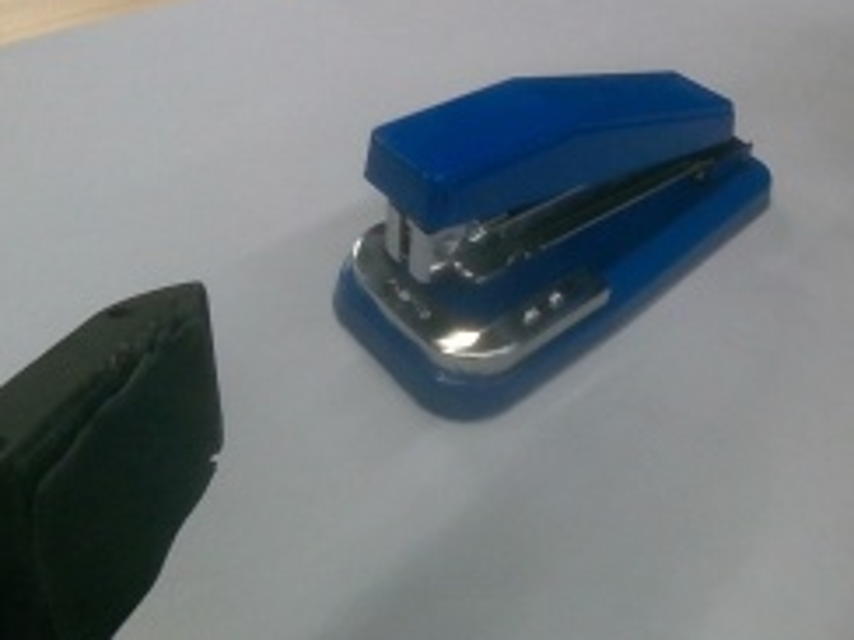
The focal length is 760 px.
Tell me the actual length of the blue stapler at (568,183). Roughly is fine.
11 cm
